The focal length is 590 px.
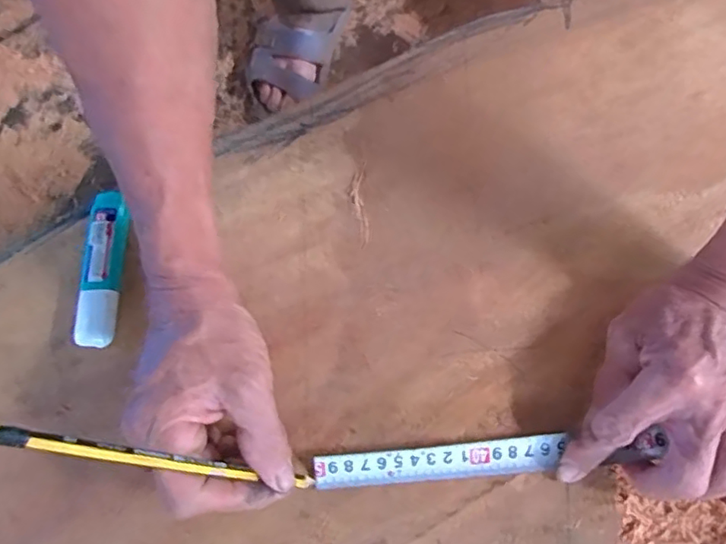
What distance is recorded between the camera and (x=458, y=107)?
16.60 inches

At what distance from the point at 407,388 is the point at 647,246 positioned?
0.19m

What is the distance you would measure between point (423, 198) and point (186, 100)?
164mm

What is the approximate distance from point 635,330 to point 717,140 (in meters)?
0.16

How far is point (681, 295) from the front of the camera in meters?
0.33

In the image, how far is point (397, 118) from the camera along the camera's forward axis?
42.4cm

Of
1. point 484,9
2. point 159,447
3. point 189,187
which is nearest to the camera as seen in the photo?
point 159,447

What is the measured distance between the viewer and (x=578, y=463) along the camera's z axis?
338 millimetres

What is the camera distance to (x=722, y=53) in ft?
1.38

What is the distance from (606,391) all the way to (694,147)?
193 mm

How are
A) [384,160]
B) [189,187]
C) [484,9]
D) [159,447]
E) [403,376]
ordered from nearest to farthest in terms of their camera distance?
[159,447] < [189,187] < [403,376] < [384,160] < [484,9]

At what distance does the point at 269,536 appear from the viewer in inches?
13.90

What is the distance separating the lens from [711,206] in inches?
15.32

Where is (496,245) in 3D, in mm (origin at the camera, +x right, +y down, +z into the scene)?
(91, -18, 394)

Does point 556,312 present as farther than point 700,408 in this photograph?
Yes

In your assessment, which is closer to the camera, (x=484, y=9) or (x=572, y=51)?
(x=572, y=51)

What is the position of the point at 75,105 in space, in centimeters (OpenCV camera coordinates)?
(-41.6, -24.2, 88.5)

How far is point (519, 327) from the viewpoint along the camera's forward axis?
376mm

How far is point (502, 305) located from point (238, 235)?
18.4 centimetres

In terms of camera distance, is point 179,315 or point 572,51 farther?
point 572,51

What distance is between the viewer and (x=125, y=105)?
0.31 meters

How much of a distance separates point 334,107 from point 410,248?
0.12 meters

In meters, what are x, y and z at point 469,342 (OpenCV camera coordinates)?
(0.069, 0.045, 0.375)
